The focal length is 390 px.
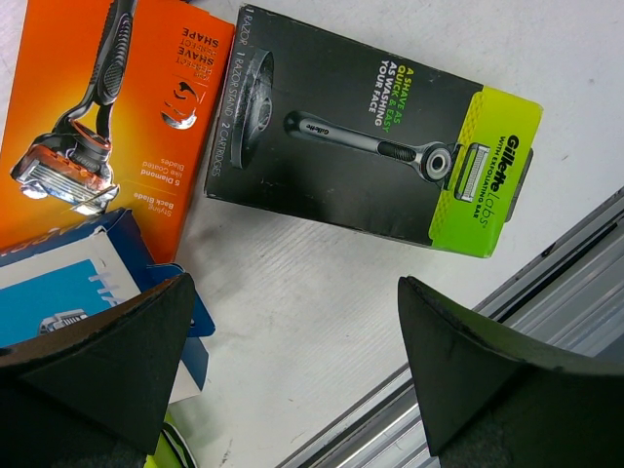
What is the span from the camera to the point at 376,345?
1.006ft

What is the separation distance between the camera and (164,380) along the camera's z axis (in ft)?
0.39

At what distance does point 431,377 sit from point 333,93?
14.7 cm

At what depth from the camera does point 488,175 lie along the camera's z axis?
22.9 cm

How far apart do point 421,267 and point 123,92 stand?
23.2 centimetres

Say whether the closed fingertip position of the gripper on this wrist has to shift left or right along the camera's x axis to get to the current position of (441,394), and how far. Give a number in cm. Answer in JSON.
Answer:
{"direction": "right", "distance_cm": 4.0}

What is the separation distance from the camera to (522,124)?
0.736 feet

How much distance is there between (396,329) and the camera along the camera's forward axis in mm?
306

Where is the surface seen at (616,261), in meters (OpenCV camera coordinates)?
(0.269, 0.021, 0.332)

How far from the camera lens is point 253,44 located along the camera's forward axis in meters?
0.18

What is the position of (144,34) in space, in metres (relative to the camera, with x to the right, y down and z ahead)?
(-0.088, -0.108, 0.201)

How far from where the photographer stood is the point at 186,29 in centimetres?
20.4

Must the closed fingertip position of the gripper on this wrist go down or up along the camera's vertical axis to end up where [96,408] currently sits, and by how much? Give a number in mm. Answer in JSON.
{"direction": "down", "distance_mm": 19}

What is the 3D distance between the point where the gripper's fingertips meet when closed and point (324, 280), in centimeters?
13.5

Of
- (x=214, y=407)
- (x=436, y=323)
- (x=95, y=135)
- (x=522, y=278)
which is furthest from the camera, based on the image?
(x=522, y=278)

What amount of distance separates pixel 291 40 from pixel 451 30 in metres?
0.13

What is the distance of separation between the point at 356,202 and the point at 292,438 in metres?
0.21

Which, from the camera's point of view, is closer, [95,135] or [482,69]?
[95,135]

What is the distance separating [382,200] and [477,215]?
0.06 metres

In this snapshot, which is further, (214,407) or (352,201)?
(214,407)

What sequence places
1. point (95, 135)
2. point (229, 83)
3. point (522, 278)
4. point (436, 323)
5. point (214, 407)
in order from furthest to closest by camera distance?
point (522, 278) > point (214, 407) > point (95, 135) > point (229, 83) > point (436, 323)

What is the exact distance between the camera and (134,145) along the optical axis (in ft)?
0.70

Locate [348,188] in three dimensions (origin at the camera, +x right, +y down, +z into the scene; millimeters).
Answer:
(21, -27, 213)

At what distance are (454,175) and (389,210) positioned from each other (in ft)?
0.14

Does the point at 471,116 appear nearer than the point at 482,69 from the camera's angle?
Yes

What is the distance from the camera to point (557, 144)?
29.3 centimetres

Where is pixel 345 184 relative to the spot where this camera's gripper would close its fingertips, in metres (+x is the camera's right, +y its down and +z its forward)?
(0.025, -0.047, 0.062)
